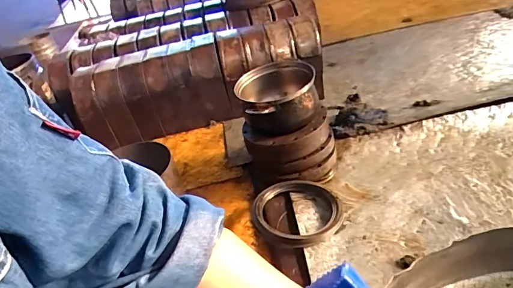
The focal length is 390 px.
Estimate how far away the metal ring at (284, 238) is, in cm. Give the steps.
Opposite edges: (250, 215), (343, 215)
Actual size ≈ 22.6 cm
Apparent size = 343 − 250 = 93 px
Depth = focal length × actual size ÷ apparent size = 390 × 22.6 ÷ 93 = 94.8 cm
